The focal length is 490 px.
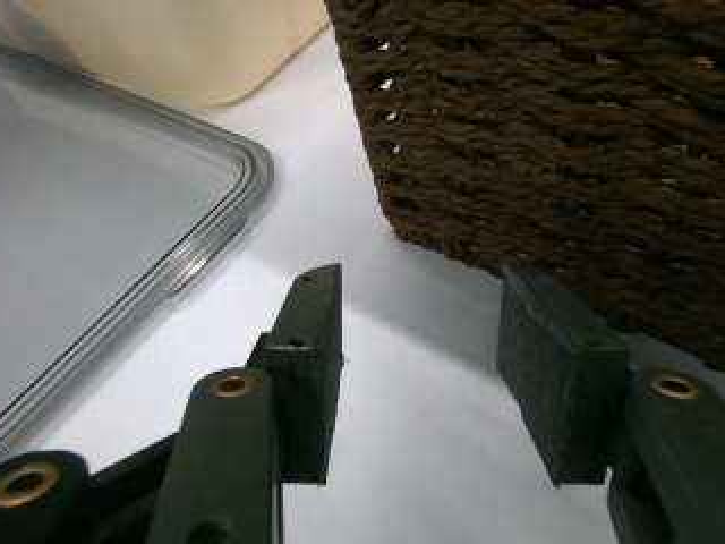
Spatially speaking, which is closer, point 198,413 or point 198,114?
point 198,413

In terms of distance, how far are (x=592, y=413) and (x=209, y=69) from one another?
0.734 ft

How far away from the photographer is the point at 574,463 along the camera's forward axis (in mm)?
71

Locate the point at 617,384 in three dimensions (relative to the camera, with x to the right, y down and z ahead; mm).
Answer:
(36, 16, 67)

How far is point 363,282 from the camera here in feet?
0.56

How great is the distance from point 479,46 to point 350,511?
116mm

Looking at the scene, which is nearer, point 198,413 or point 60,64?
point 198,413

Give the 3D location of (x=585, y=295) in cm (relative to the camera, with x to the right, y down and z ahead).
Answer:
(6.5, 0.7, 14.0)

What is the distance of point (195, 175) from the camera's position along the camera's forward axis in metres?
0.22

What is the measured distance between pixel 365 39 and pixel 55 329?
14.9 centimetres

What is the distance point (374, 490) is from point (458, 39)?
11.2 cm

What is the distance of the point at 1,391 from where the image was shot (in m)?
0.17

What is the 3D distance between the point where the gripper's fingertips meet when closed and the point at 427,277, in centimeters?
5.6

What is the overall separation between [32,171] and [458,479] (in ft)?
0.79

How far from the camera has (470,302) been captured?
0.519ft

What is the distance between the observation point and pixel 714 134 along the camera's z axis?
87 millimetres

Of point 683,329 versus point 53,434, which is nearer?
point 683,329

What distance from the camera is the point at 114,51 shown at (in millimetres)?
249

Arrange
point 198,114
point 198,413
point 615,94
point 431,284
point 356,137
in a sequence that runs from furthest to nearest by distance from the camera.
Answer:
point 198,114, point 356,137, point 431,284, point 615,94, point 198,413

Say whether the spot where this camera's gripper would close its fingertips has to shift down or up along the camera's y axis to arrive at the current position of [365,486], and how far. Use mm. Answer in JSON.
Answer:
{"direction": "down", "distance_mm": 50}

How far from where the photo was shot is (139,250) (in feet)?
0.65

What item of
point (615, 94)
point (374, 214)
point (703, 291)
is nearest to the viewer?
point (615, 94)

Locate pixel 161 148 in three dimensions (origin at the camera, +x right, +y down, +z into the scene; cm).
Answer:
(-9.5, -5.9, 23.6)

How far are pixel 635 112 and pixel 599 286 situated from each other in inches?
2.18

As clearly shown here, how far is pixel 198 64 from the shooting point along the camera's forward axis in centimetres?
22.8

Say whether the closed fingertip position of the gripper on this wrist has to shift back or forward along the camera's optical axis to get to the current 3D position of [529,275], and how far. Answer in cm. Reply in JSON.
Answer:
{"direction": "back", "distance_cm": 2.3}

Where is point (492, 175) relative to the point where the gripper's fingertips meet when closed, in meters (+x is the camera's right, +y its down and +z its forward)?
(0.022, -0.032, 0.019)
